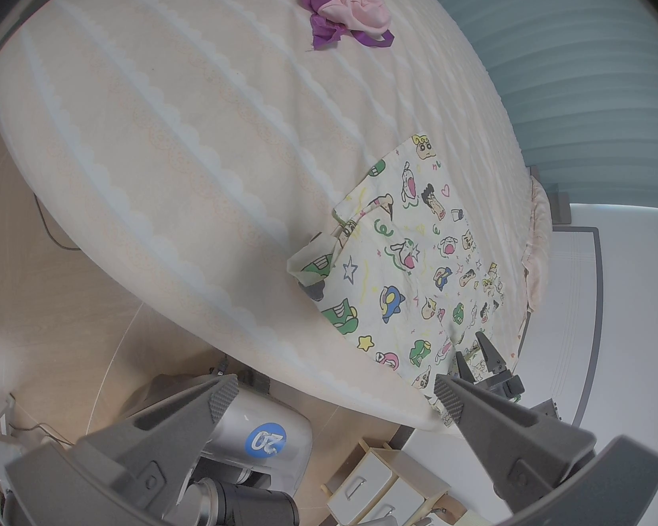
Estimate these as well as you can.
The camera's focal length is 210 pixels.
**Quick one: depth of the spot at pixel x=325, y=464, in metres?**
0.731 metres

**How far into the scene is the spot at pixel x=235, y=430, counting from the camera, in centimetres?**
30.6 centimetres

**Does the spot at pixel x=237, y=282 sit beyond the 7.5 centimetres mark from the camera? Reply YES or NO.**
YES

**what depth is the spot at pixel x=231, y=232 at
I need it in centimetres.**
16.3 centimetres

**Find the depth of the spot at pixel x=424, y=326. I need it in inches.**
11.0 inches

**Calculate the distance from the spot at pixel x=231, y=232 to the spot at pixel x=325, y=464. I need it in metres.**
1.150 metres

